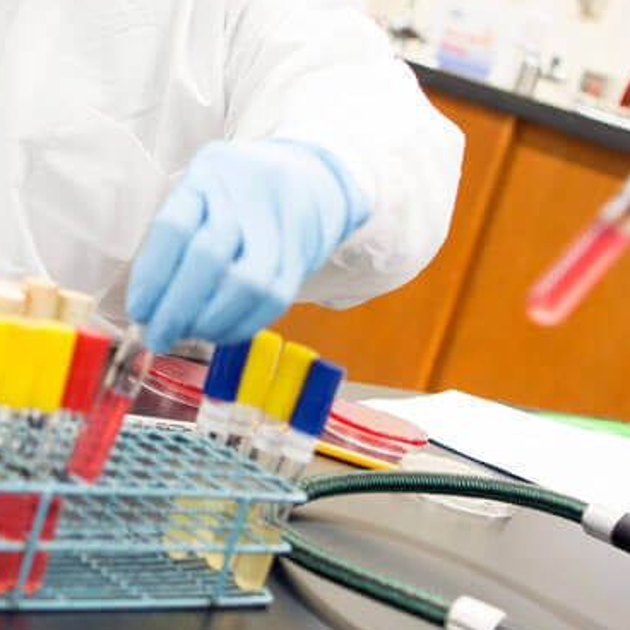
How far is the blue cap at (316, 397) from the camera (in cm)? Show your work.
Opposite edges: (329, 360), (302, 433)
Real size ~ 4.7 cm
Size in pixels = sqrt((329 - 302)**2 + (433 - 360)**2) = 78 px
Focal length ~ 1550 px
Depth = focal length * real size / size in pixels = 1550 * 4.7 / 78 = 93.4 cm
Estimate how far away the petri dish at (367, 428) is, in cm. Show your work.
Opposite edges: (329, 413), (425, 446)
Real size ~ 8.7 cm
Size in pixels = sqrt((425 - 329)**2 + (446 - 413)**2) = 102 px
Depth = focal length * real size / size in pixels = 1550 * 8.7 / 102 = 132.2 cm
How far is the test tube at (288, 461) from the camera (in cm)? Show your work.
Opposite edges: (318, 356), (234, 583)
Real size ~ 14.8 cm
Size in pixels = sqrt((318 - 234)**2 + (583 - 356)**2) = 242 px
Depth = focal length * real size / size in pixels = 1550 * 14.8 / 242 = 94.8 cm
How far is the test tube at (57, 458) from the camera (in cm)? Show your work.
Opposite edges: (105, 333), (25, 590)
Real size ~ 14.4 cm
Size in pixels = sqrt((105 - 25)**2 + (590 - 333)**2) = 269 px
Depth = focal length * real size / size in pixels = 1550 * 14.4 / 269 = 83.0 cm
